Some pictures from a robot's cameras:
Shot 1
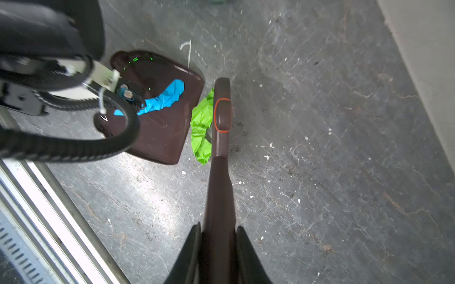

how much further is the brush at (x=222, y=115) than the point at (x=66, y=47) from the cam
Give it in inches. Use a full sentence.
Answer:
The depth of the brush at (x=222, y=115) exceeds that of the point at (x=66, y=47) by 2.3 inches.
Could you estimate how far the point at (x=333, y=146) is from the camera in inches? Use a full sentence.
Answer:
Looking through the camera, the point at (x=333, y=146) is about 13.1 inches away.
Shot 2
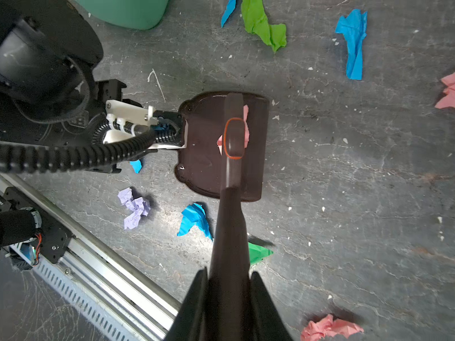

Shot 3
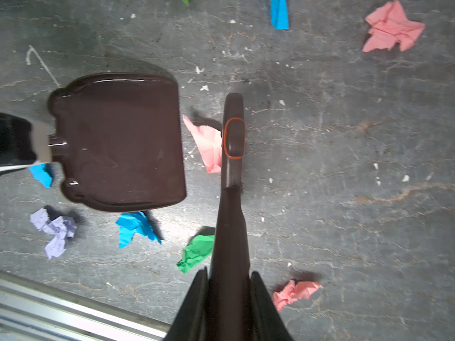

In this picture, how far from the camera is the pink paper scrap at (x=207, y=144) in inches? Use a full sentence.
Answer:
The distance from the camera to the pink paper scrap at (x=207, y=144) is 10.7 inches.
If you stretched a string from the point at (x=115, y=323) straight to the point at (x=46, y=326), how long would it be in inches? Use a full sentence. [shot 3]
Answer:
In the real scene, the point at (x=115, y=323) and the point at (x=46, y=326) are separated by 4.6 inches, point to point.
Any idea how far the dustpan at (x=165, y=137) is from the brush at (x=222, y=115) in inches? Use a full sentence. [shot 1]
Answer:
The real-world distance between the dustpan at (x=165, y=137) and the brush at (x=222, y=115) is approximately 7.3 inches.
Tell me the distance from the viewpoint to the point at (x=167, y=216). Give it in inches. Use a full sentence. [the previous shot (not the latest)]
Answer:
The point at (x=167, y=216) lies at roughly 14.0 inches from the camera.
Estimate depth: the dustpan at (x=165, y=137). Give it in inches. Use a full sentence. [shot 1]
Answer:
Measured from the camera, the dustpan at (x=165, y=137) is 11.9 inches away.
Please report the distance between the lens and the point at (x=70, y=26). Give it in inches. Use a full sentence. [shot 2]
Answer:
The distance between the lens and the point at (x=70, y=26) is 5.2 inches.
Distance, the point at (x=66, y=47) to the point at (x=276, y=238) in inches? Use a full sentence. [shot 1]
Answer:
The straight-line distance between the point at (x=66, y=47) and the point at (x=276, y=238) is 15.7 inches.
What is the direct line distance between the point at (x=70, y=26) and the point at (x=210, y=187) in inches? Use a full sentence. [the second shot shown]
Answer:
In the real scene, the point at (x=70, y=26) and the point at (x=210, y=187) are separated by 9.7 inches, point to point.
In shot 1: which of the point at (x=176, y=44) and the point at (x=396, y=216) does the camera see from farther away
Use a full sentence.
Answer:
Between the point at (x=176, y=44) and the point at (x=396, y=216), the object deeper in the scene is the point at (x=396, y=216).
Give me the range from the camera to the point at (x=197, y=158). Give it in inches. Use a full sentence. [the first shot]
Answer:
The point at (x=197, y=158) sits 11.5 inches from the camera.
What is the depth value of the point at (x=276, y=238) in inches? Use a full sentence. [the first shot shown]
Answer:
The range from the camera to the point at (x=276, y=238) is 13.0 inches.
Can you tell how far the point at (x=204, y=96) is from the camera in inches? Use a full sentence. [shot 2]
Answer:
The camera depth at the point at (x=204, y=96) is 12.9 inches.
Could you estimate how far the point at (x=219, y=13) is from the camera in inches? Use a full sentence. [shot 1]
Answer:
The z-distance from the camera to the point at (x=219, y=13) is 11.8 inches.
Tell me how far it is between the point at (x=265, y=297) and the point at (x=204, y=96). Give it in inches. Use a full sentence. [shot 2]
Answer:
Between the point at (x=265, y=297) and the point at (x=204, y=96), the distance is 12.2 inches.
